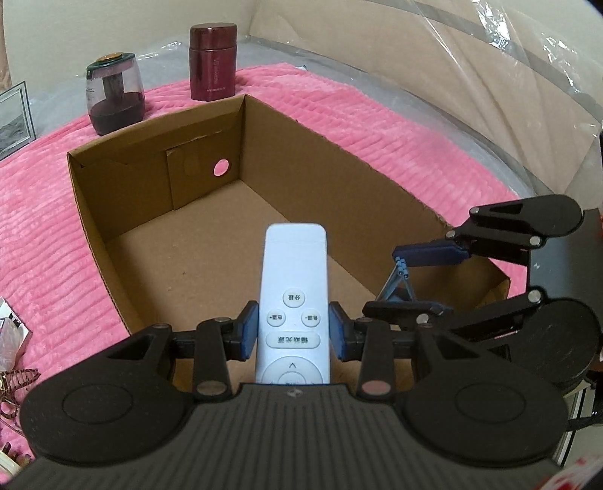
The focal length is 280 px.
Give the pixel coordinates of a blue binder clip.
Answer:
(396,286)

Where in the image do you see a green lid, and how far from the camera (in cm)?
(119, 60), 37.2 cm

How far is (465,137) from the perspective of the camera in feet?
2.24

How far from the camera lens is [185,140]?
0.28 m

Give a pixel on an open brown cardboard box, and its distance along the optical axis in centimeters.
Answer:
(94, 210), 24.0 centimeters

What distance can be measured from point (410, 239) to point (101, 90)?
56.8cm

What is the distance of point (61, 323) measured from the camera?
21.3 cm

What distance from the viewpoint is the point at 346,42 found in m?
0.89

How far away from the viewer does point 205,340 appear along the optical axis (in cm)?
8.8

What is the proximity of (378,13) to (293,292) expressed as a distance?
1.08 m

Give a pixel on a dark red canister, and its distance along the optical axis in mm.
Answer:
(212, 62), 519 mm

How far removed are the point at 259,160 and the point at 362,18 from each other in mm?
911

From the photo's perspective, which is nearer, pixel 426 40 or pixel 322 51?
pixel 426 40

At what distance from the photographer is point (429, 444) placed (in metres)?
0.04

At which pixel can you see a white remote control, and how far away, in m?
(294, 286), 0.154 m

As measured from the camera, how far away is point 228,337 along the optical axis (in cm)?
10.2

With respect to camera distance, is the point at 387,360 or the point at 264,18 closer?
the point at 387,360

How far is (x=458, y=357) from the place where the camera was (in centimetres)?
7.4

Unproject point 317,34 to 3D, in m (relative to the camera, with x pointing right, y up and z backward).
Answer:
(0.100, 0.868, -0.958)

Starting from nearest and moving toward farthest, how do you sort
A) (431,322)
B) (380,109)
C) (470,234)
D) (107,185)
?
(431,322) < (470,234) < (107,185) < (380,109)

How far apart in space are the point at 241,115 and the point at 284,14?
115.1cm

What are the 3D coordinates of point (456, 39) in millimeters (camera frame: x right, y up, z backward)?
(509, 629, -606)
